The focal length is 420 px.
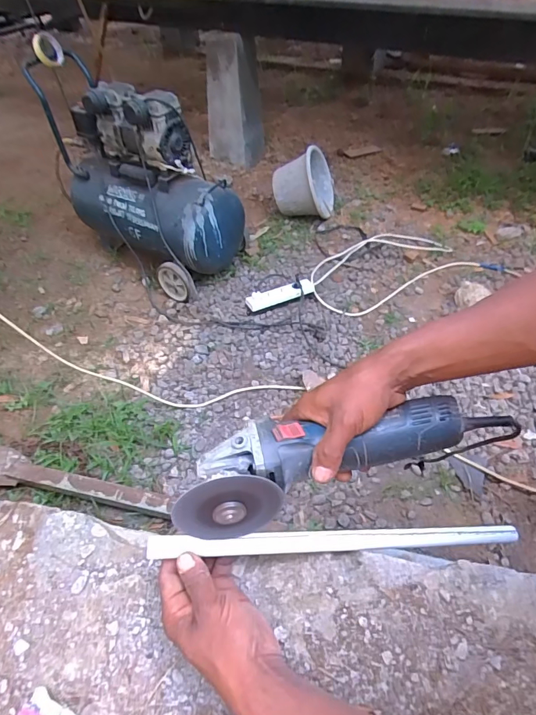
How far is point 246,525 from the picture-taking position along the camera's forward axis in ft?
1.31

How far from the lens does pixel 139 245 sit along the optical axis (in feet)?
4.79

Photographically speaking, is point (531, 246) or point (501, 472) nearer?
point (501, 472)

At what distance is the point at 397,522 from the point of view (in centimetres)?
92.3

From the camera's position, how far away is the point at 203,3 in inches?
61.75

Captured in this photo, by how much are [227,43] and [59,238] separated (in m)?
1.06

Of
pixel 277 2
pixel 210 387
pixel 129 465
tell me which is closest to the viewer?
pixel 129 465

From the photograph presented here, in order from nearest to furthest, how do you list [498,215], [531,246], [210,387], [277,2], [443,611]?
[443,611] < [210,387] < [277,2] < [531,246] < [498,215]

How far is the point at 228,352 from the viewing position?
4.227ft

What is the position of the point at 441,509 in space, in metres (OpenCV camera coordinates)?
(0.390, 0.342, 0.949)

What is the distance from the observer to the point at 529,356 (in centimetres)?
37.8

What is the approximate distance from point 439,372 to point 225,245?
1128 millimetres

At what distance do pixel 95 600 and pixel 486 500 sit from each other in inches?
34.81

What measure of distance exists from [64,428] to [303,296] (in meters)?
0.83

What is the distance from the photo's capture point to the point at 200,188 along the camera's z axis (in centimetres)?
129.6

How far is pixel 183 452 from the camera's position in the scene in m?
1.05

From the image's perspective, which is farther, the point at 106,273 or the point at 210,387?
the point at 106,273

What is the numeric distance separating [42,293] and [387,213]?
1.42m

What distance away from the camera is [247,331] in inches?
52.79

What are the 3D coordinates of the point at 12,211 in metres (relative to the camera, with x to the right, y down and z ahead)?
(-1.094, -0.626, 1.805)

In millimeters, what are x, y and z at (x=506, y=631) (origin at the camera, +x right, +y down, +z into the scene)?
(224, 256, 395)

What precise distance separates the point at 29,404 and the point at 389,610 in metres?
1.06

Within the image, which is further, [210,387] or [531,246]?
[531,246]
